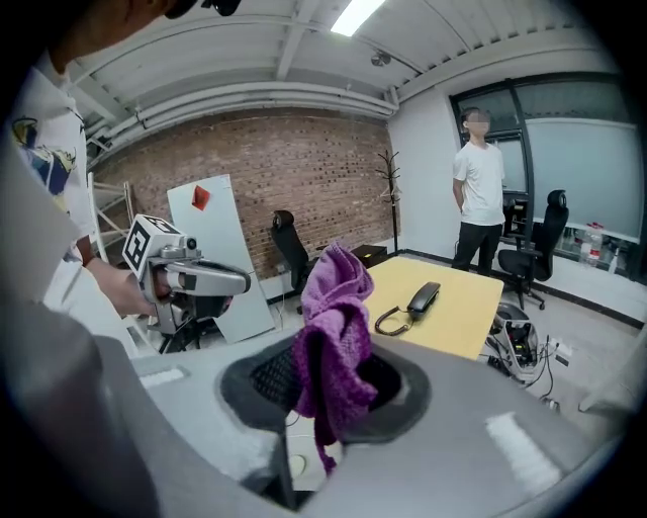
The distance separating the spot at pixel (201, 185) and the telephone at (423, 296) is roughly one thousand five hundred six millimetres.
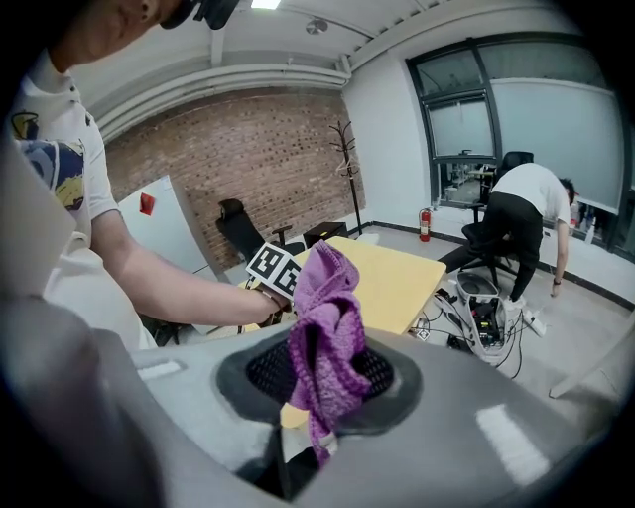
The distance separating the spot at pixel (189, 255) and the spot at pixel (334, 157) is roughly two thousand three hundred thirty-five millimetres.
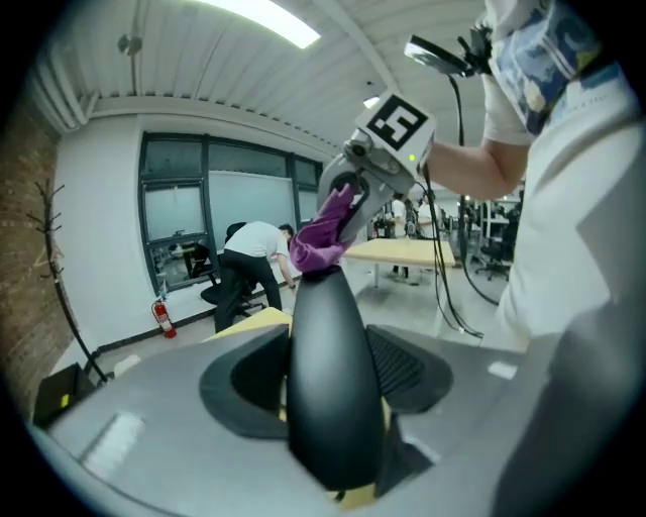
The distance separating the spot at pixel (300, 156) and the spot at pixel (386, 141) is roughly three thousand six hundred three millimetres.
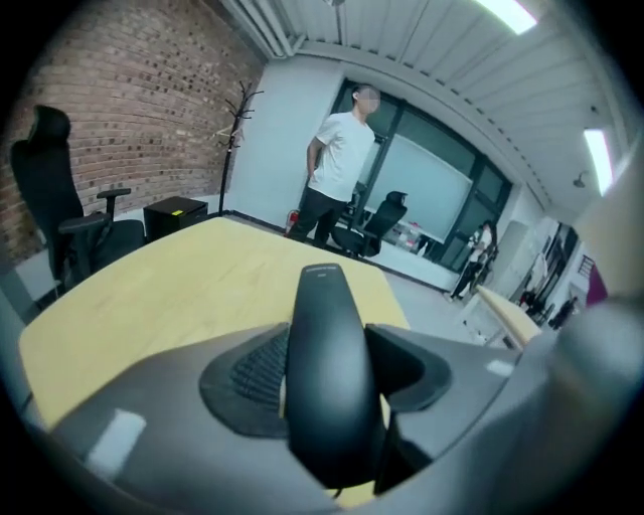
The distance separating the spot at pixel (319, 173) and the spot at pixel (460, 230) is roughly two thousand seven hundred eighty-six millimetres.
